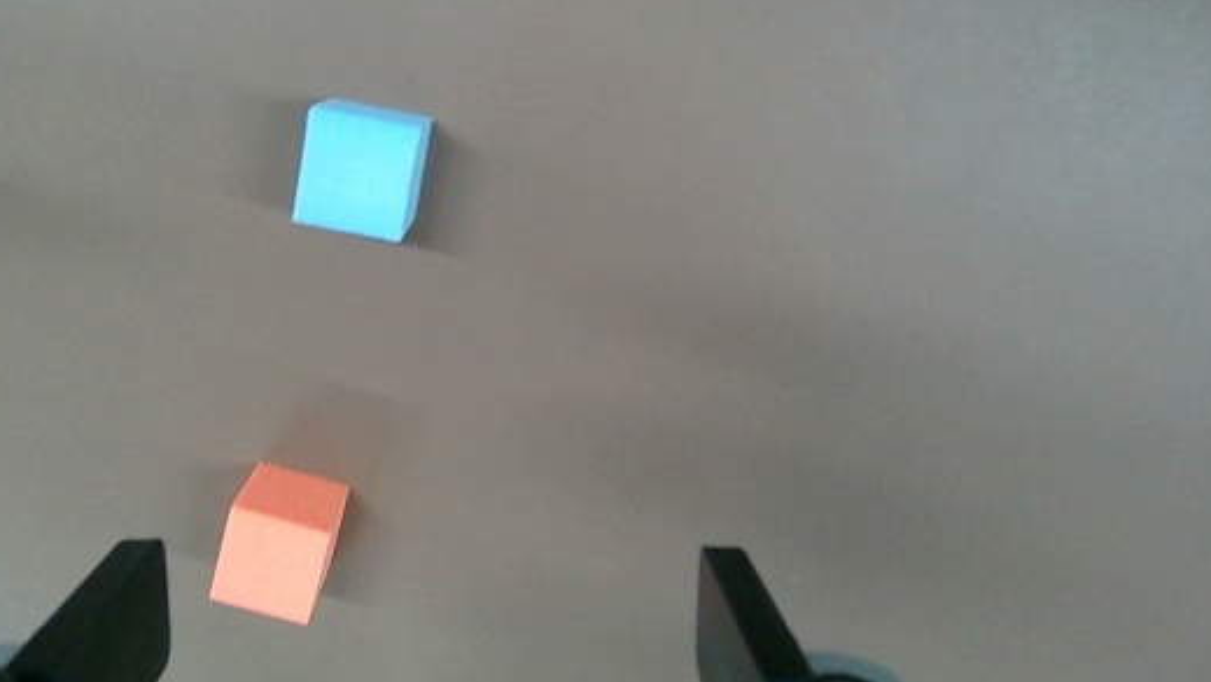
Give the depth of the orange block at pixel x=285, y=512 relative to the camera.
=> I'd estimate 53.1 cm.
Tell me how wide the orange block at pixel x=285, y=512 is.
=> I'd say 6.1 cm.
